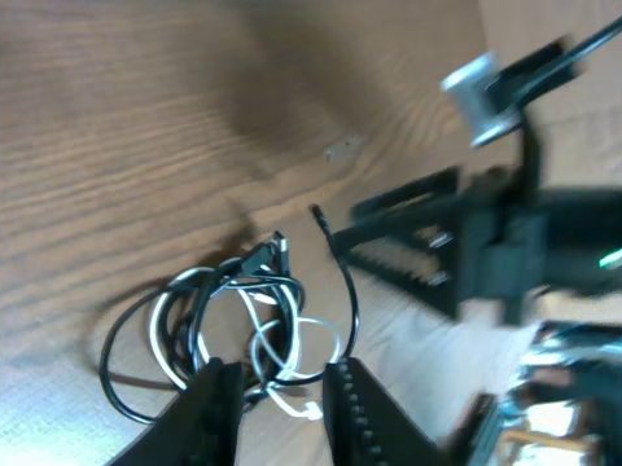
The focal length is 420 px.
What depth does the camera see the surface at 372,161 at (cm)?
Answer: I'd estimate 48.7 centimeters.
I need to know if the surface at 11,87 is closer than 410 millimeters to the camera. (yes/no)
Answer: Yes.
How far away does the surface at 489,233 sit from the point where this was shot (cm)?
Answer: I'd estimate 20.7 centimeters.
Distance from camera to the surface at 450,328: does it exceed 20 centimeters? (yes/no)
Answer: Yes.
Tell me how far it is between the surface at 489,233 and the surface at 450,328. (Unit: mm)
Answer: The distance is about 423 millimeters.
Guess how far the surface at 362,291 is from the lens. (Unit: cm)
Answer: I'd estimate 45.4 centimeters.
